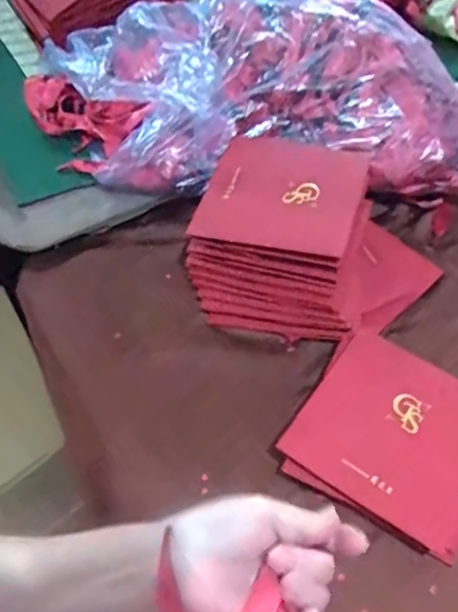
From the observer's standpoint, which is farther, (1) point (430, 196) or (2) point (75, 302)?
(1) point (430, 196)

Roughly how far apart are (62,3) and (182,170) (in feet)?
0.984

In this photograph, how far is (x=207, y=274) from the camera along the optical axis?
1.736ft

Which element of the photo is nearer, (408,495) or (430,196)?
(408,495)

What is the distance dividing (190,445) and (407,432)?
189 millimetres

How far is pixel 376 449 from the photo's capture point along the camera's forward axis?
0.447 metres

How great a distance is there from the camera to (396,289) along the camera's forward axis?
0.562 metres

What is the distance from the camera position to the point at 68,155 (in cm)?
64.1

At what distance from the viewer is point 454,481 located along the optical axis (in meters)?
0.436

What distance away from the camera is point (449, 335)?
0.559m

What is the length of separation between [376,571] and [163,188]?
400mm

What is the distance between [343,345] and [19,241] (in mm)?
327

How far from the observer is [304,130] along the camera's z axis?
610 millimetres

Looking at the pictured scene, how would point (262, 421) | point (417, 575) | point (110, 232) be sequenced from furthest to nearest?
point (110, 232)
point (262, 421)
point (417, 575)

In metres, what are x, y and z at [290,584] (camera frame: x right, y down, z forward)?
(0.036, 0.161, 0.331)

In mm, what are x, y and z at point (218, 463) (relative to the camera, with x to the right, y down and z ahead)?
(-9, 139, 512)

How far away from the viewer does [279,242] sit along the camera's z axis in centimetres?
50.6

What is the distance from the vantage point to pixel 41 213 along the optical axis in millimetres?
604

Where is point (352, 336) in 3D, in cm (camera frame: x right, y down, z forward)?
(10.5, 2.7, 50.0)

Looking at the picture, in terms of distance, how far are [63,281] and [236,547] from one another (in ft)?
1.046

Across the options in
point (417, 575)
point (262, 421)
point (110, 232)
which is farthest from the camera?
point (110, 232)

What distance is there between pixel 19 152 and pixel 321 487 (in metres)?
0.490

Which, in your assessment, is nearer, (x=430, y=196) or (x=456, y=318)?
(x=456, y=318)
